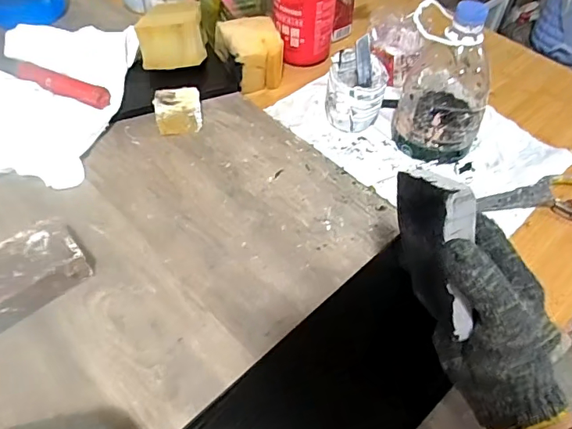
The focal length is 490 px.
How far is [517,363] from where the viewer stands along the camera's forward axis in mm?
283

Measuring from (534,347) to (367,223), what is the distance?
0.802 ft

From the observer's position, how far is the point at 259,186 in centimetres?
54.0

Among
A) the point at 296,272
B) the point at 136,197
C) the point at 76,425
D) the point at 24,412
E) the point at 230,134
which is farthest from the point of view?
the point at 230,134

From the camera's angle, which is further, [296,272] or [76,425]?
[296,272]

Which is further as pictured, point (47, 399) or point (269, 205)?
point (269, 205)

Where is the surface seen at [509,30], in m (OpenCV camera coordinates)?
(0.985, -0.809, 2.155)

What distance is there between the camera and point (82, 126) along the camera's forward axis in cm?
56.4

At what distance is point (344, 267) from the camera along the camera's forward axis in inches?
18.44

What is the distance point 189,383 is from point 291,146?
0.987 feet

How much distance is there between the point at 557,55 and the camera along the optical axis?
74.20 inches

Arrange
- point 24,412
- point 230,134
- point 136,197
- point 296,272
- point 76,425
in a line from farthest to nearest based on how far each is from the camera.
1. point 230,134
2. point 136,197
3. point 296,272
4. point 24,412
5. point 76,425

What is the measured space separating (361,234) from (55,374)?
0.998ft

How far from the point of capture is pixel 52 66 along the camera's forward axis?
59.7cm

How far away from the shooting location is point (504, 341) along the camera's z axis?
28.3cm

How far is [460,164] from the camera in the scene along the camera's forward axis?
1.987 ft

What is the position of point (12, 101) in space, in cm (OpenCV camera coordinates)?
(-31.7, -13.1, 56.6)

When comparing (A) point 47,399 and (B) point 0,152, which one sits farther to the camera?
(B) point 0,152

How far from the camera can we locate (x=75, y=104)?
1.890 ft

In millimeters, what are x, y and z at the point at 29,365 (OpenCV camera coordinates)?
(-207, 122, 393)

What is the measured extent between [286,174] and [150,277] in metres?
0.190

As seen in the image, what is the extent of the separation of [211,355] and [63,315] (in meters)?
0.135

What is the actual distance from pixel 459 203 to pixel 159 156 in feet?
1.218
